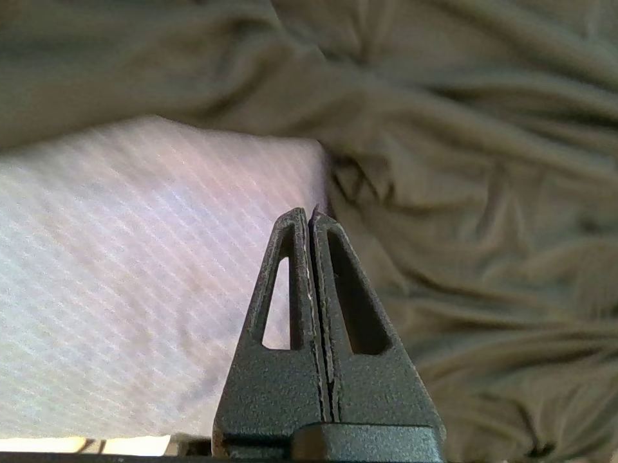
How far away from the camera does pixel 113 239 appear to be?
0.652ft

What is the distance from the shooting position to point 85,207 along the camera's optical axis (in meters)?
0.19

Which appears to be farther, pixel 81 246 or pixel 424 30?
pixel 424 30

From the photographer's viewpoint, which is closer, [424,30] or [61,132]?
[61,132]

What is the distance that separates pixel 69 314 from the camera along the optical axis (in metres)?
0.20

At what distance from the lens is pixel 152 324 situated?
219 millimetres

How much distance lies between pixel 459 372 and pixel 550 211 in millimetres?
131

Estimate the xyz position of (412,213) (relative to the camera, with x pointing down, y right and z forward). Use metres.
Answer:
(-0.011, 0.063, 0.267)

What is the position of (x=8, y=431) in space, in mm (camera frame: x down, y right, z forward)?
(116, -173, 222)

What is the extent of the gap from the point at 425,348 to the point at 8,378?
0.25m

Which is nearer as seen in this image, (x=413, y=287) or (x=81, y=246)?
(x=81, y=246)

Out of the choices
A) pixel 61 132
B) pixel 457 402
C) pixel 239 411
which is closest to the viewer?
pixel 239 411

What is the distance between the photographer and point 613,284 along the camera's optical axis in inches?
13.62

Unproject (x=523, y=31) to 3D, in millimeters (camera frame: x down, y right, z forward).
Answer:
(-121, 128, 264)

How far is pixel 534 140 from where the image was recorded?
0.921ft

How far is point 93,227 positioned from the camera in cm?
19.4

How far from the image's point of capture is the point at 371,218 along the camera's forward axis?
261 mm

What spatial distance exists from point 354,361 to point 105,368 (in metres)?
0.19

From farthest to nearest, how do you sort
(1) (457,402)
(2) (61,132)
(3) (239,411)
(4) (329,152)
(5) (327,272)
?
1. (1) (457,402)
2. (4) (329,152)
3. (2) (61,132)
4. (5) (327,272)
5. (3) (239,411)

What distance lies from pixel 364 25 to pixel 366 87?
0.03m

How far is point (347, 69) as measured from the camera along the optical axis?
23.4 cm

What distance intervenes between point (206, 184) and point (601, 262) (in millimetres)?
303

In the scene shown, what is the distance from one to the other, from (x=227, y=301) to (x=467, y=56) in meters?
0.21
